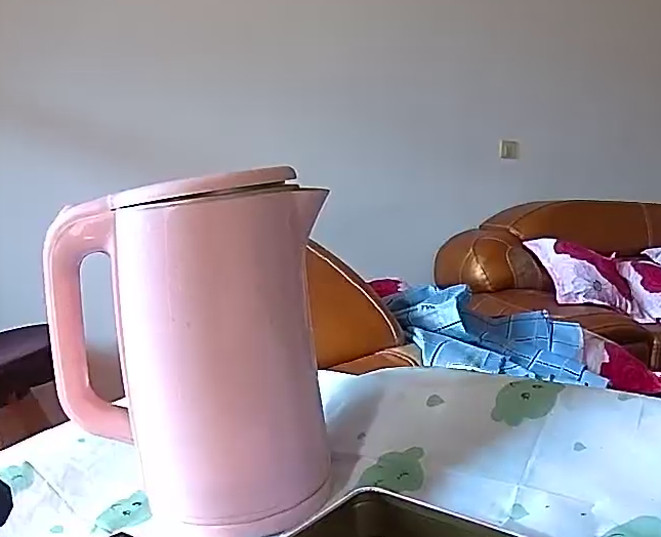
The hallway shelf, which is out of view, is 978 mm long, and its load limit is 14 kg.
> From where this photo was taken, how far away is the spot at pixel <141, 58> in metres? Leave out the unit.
2.32
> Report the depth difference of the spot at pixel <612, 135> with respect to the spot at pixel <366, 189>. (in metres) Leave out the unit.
0.41
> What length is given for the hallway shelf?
The hallway shelf is given as 978 mm long.
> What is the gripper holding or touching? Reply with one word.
Nothing
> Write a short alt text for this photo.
A pink kettle stands on a patterned tablecloth in a room with brown sofas.
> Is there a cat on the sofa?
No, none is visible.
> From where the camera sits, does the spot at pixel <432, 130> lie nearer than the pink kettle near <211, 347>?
no
